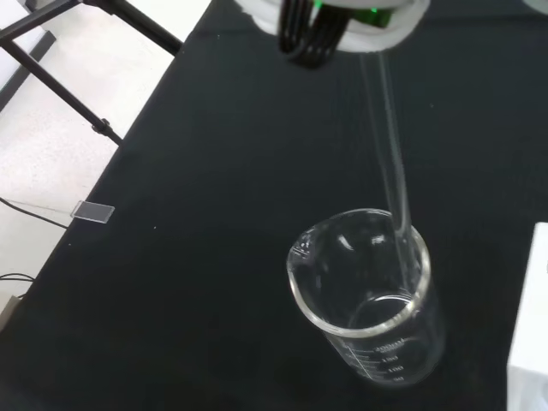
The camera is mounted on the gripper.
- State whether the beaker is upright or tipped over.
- Upright
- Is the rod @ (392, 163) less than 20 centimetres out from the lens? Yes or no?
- No
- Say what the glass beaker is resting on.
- The glass beaker is on a black tabletop.
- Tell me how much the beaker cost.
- I can't tell the beaker's price from a photo.
